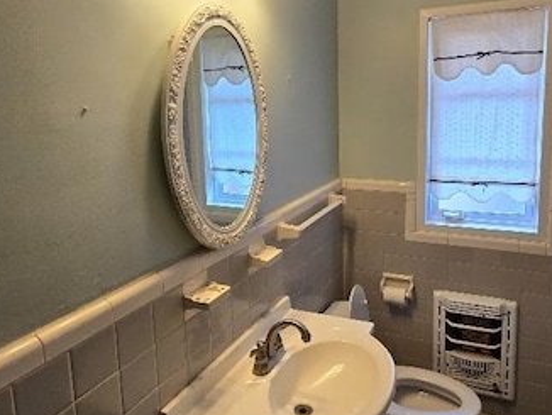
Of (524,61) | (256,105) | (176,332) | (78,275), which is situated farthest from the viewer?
(524,61)

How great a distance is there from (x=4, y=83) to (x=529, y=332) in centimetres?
218

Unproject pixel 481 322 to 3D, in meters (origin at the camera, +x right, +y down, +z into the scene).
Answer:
(0.98, 0.53, 2.07)

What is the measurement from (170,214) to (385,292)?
1380 millimetres

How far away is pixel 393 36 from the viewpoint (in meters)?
1.98

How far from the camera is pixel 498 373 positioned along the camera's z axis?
2.08 metres

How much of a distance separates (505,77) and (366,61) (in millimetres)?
638

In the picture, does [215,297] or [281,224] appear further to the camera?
[281,224]

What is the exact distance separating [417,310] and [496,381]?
471 millimetres

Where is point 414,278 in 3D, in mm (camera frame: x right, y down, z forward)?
(699, 344, 2188)

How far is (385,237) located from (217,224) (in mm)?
1183

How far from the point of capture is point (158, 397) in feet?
3.81

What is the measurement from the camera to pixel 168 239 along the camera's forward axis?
1159 millimetres

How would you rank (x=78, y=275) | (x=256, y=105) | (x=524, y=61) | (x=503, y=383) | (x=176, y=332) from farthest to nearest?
(x=503, y=383), (x=524, y=61), (x=256, y=105), (x=176, y=332), (x=78, y=275)

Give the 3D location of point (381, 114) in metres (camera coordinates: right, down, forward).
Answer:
(0.53, -0.47, 2.09)

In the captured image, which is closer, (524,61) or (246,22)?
(246,22)

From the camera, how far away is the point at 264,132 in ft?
4.76

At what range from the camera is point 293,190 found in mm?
1783

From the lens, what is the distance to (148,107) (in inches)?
41.3

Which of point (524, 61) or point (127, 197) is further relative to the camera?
point (524, 61)

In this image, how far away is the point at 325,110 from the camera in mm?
2025

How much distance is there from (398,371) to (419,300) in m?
0.35

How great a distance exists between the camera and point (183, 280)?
1180mm
